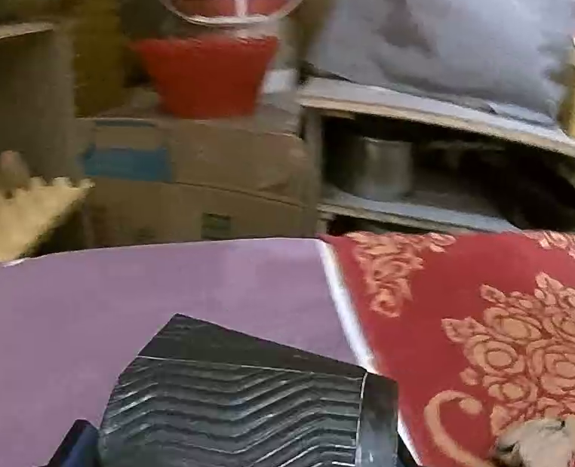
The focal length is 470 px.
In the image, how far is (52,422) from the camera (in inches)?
8.54

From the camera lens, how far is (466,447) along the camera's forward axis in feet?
0.725

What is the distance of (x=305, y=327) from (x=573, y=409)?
19.2 cm

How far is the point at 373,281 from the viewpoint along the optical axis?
35.2 centimetres

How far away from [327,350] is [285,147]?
1.297 feet

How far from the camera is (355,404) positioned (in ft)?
0.336

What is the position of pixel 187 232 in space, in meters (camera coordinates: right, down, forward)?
(-0.156, -0.003, 0.720)

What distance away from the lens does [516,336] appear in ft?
1.019

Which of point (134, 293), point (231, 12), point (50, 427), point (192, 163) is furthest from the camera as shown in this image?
point (231, 12)

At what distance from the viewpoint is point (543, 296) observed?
362mm

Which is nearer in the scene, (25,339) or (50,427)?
(50,427)

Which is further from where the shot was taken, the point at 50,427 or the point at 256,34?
the point at 256,34

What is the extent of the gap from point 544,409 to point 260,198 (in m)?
0.487

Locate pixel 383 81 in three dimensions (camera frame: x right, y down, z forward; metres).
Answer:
(0.193, -0.303, 0.876)

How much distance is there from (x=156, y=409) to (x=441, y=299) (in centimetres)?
28.0

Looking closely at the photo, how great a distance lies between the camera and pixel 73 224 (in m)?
0.709

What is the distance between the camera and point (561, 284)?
1.244 feet
